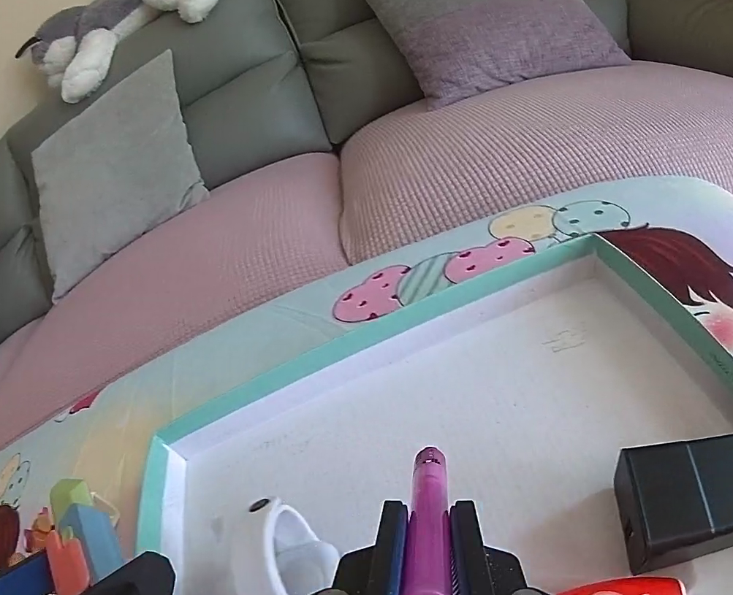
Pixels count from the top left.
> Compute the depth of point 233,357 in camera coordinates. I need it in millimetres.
It's 333 millimetres away.
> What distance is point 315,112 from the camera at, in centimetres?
88.8 centimetres or so.
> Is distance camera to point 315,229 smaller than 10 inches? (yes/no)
no
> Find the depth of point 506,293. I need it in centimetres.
It's 24.3 centimetres away.
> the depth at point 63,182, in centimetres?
76.0 centimetres, roughly.
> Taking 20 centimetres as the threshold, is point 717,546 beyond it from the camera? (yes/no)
no
